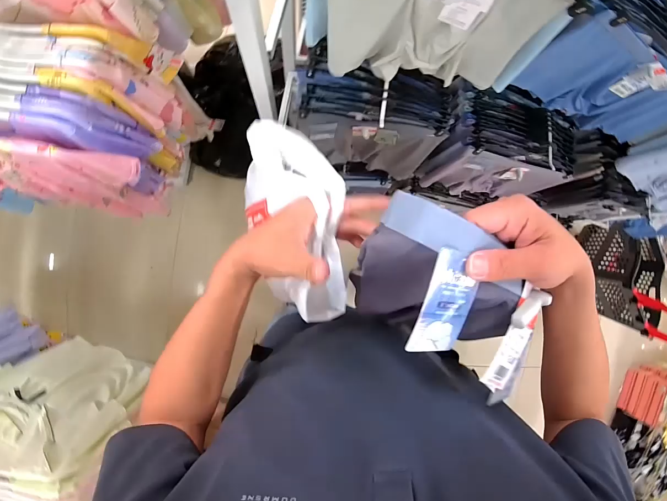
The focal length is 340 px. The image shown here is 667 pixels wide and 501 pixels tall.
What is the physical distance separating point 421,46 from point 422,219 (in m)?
0.31

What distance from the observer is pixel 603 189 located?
2.182 ft

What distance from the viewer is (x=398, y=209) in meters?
0.25

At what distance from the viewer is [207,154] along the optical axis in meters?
1.26

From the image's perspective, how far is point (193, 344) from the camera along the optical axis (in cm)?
32.0

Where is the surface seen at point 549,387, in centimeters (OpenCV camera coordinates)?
(25.4, 15.6, 31.4)

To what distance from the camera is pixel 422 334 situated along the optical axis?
22.9 cm

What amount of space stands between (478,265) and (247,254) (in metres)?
0.21

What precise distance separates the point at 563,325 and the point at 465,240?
0.15 m

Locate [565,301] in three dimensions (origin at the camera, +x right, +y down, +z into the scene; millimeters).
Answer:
(213, 45, 256)

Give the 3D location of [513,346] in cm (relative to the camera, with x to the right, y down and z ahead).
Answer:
(14.6, 7.7, 24.0)

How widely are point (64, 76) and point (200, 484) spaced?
0.56 metres

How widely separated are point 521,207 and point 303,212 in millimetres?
194

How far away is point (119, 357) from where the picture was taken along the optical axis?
83.5 cm

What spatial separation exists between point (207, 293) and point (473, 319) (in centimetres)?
25.7

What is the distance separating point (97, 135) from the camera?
17.05 inches

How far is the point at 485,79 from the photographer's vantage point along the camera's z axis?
45.8 cm

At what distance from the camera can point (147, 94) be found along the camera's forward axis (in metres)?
0.52
